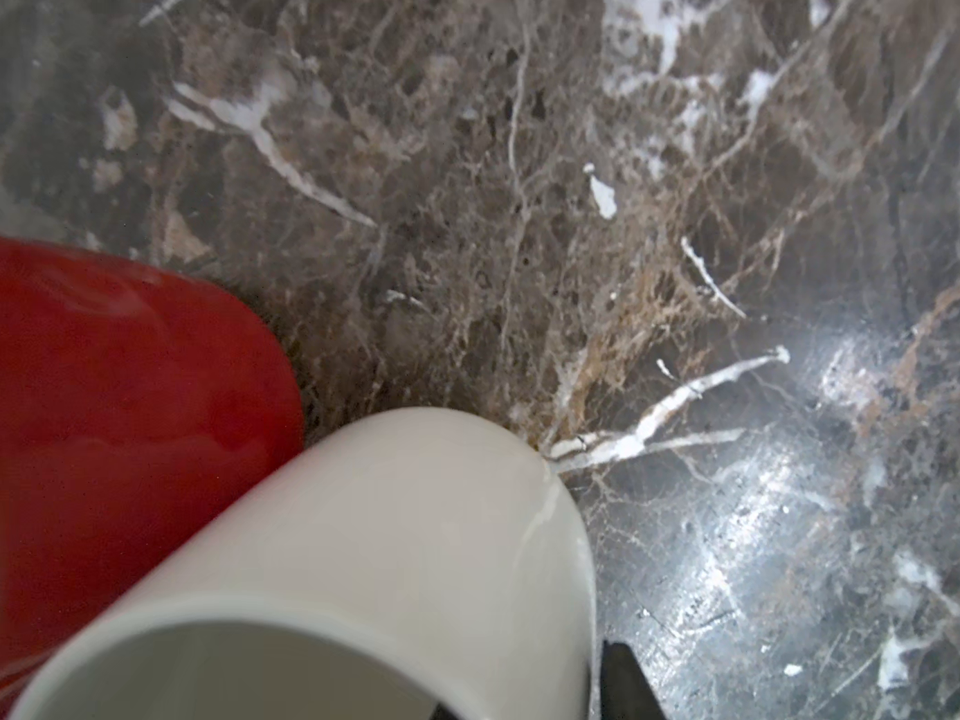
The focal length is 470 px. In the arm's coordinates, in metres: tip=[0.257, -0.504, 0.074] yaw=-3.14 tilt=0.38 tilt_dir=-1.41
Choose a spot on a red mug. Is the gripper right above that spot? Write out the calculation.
Red mug: at (102, 387)
Spot straight below the gripper: (546, 669)
Gap right in the image: about -0.079 m
Gap up in the image: about 0.055 m
Image right, in the arm's axes = (cos(yaw), sin(yaw)) = (cos(-3.14), sin(-3.14)) = (-1.000, -0.002)
Image up, in the arm's axes = (-sin(yaw), cos(yaw)) = (0.002, -1.000)
Move = gap right * image right + gap up * image up = -0.079 * (-1.000, -0.002) + 0.055 * (0.002, -1.000) = (0.079, -0.055) m
Goal = tip + move = (0.257, -0.504) + (0.079, -0.055) = (0.336, -0.559) m
Distance to move = sqrt(0.079^2 + (-0.055)^2) = 0.096 m
Lined up (within 0.02 m)? 0.096 >= 0.02, so no
